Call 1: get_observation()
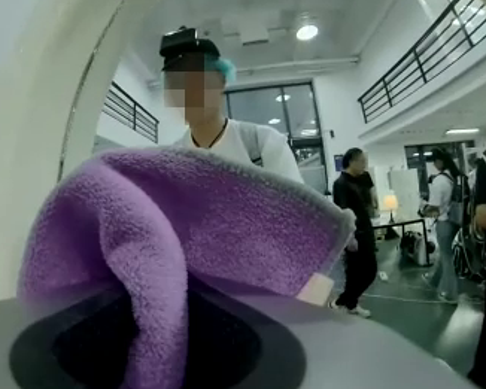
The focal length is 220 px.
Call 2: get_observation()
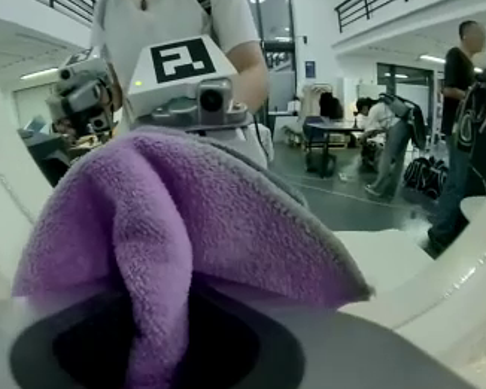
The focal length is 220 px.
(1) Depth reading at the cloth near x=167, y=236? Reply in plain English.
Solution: It's 8.4 cm away.
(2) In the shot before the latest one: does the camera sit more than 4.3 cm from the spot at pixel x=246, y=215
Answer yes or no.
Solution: Yes
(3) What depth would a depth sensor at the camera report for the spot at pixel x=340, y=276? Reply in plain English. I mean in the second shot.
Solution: I'd say 10.7 cm.
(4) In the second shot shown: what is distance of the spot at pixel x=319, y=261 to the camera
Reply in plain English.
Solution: 10.6 cm.
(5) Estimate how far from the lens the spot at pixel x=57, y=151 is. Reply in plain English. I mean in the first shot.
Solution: Depth: 10.2 cm.
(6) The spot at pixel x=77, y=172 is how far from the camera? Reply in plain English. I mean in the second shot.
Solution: I'd say 8.1 cm.
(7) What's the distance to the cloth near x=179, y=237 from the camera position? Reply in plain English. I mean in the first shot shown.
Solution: It's about 9.8 cm away.
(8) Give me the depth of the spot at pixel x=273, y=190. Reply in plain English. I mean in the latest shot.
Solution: The spot at pixel x=273, y=190 sits about 10.4 cm away.
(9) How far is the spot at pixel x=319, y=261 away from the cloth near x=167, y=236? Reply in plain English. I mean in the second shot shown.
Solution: ~6.9 cm
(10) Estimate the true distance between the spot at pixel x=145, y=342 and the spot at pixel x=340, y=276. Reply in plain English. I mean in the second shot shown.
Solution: That's roughly 8.9 cm.
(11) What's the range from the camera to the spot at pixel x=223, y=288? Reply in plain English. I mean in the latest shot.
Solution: Roughly 9.2 cm from the viewpoint.
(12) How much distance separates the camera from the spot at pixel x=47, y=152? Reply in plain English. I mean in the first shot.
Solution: Its depth is about 9.6 cm.
